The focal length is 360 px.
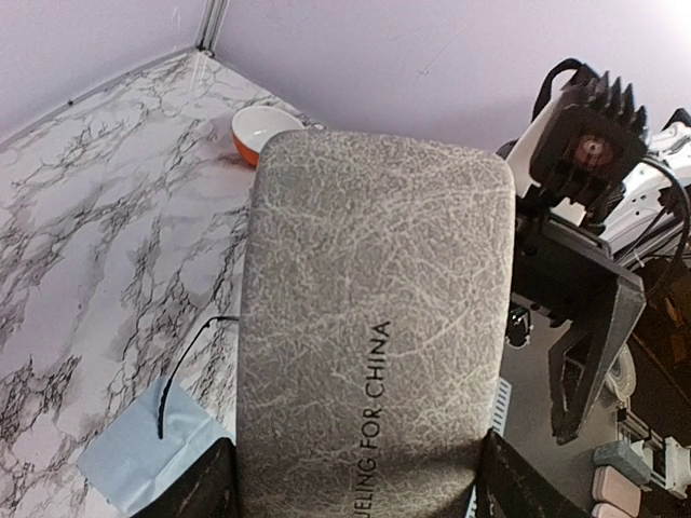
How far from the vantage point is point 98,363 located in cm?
29.6

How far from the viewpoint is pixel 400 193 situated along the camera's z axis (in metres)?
0.083

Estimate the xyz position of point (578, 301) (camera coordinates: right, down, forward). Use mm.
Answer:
(123, 19, 172)

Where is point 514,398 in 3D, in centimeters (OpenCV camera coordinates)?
(25.7, 21.0, 51.4)

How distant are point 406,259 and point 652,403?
12.270ft

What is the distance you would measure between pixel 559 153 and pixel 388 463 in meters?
0.123

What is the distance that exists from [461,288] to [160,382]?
33.9 cm

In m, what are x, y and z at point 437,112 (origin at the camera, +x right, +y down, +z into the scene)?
(0.158, -0.284, 0.620)

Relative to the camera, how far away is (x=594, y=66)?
17.62 inches

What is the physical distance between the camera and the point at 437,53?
0.548 metres

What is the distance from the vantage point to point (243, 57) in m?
0.683

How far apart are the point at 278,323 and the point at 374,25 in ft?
2.131

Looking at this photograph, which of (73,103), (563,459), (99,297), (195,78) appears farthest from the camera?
(195,78)

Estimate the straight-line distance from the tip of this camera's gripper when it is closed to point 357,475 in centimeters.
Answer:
1.0

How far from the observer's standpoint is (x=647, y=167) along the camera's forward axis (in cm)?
25.2

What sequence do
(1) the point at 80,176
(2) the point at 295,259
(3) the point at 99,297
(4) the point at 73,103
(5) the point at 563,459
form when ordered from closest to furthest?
1. (2) the point at 295,259
2. (3) the point at 99,297
3. (1) the point at 80,176
4. (4) the point at 73,103
5. (5) the point at 563,459

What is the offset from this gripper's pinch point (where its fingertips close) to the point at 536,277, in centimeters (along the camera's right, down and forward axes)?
(9.6, -4.7, 8.3)

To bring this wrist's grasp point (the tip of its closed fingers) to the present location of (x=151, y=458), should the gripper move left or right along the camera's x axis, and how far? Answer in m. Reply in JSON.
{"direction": "left", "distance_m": 0.190}

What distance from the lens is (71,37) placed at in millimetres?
358

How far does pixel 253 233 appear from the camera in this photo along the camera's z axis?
0.084m

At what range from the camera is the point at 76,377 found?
0.277 meters

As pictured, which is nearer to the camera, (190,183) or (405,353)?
(405,353)

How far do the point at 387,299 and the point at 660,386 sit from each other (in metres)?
4.075

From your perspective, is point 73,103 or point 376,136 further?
point 73,103

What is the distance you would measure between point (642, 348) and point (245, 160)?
386.9 cm

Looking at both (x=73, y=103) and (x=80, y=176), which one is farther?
(x=73, y=103)

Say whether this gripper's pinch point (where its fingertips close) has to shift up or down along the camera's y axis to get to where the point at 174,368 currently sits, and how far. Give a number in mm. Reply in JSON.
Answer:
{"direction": "down", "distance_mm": 51}
